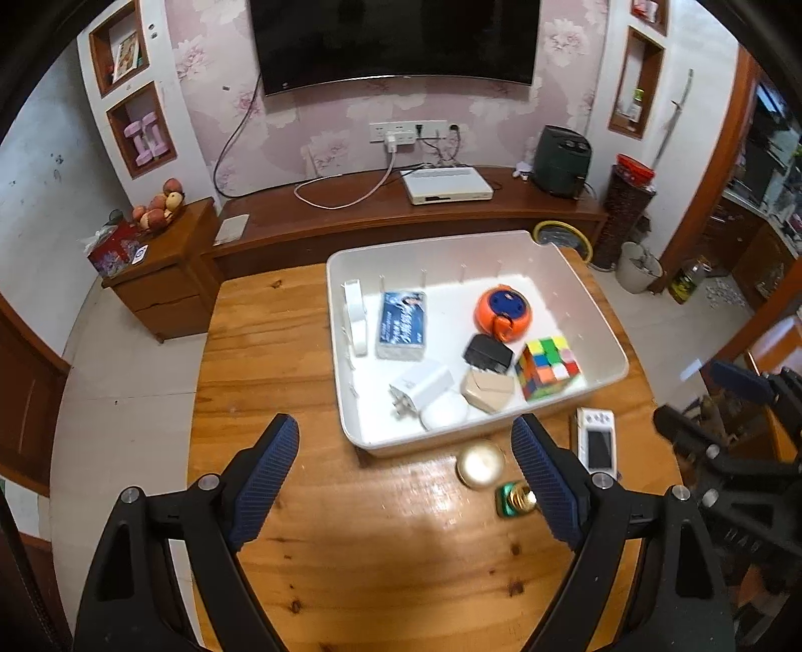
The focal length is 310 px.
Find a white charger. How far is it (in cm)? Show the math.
Location: (424, 381)
Edge pixels: (394, 405), (446, 366)
Size in pixels = sqrt((446 - 394)^2 + (405 - 366)^2) = 65 px
Real size ≈ 6.8 cm
Depth = focal length * real size / size in pixels = 310 * 6.8 / 65 = 32.4 cm
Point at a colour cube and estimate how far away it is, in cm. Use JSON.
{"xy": [547, 365], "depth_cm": 31.0}
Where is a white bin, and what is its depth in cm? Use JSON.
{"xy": [455, 268], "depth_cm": 42.5}
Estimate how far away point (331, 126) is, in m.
1.020
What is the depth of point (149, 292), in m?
0.911
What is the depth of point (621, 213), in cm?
108.7
